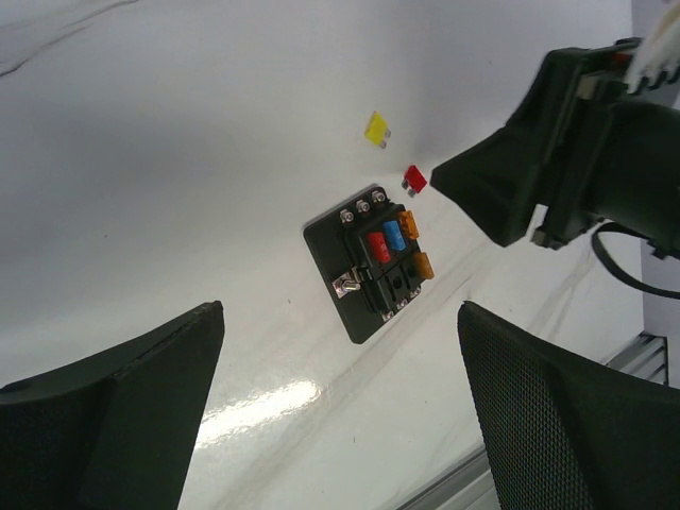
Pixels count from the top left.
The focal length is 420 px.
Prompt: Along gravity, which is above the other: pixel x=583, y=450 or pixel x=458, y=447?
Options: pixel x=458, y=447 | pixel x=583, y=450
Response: pixel x=583, y=450

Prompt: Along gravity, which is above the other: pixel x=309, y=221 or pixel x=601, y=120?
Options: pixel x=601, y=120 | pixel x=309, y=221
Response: pixel x=601, y=120

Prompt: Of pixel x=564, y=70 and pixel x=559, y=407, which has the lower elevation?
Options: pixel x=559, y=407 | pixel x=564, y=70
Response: pixel x=564, y=70

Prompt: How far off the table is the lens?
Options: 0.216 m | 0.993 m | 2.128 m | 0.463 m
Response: 0.216 m

